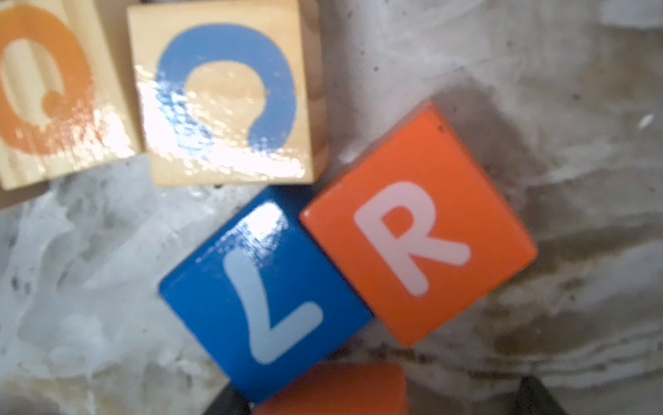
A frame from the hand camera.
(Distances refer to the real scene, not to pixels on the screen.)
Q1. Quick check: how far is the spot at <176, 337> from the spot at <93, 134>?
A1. 48mm or so.

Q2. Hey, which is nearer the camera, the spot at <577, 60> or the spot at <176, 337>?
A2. That's the spot at <577, 60>.

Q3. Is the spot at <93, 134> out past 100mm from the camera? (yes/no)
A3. no

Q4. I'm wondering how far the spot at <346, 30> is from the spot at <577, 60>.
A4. Just about 43mm.

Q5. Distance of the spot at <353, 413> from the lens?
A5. 89mm or so.

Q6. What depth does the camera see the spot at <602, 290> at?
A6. I'd estimate 88mm.

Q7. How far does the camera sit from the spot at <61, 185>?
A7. The spot at <61, 185> sits about 106mm away.

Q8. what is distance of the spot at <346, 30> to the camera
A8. Looks like 83mm.

